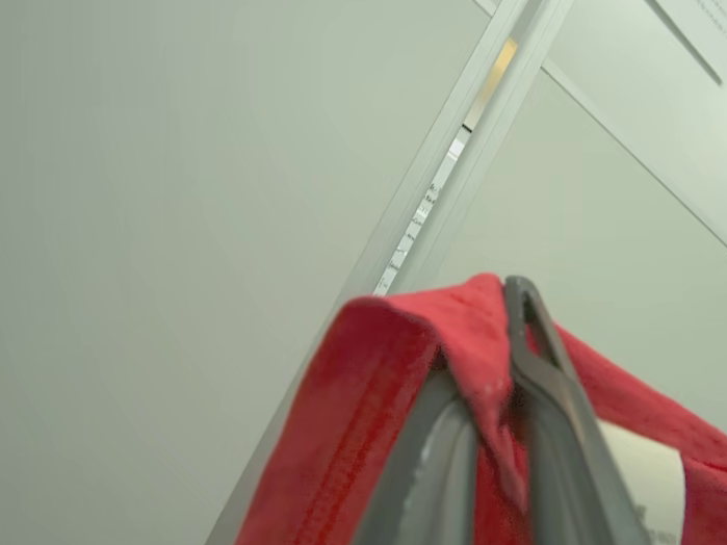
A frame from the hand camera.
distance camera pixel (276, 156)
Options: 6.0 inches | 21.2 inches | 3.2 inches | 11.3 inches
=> 21.2 inches
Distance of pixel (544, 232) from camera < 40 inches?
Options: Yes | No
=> Yes
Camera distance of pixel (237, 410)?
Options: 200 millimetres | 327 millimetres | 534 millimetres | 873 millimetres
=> 534 millimetres
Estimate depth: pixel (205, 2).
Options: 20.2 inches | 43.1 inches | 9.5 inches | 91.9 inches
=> 20.2 inches
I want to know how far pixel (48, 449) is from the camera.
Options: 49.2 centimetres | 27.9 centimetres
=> 49.2 centimetres
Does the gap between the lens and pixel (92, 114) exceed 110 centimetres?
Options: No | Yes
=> No
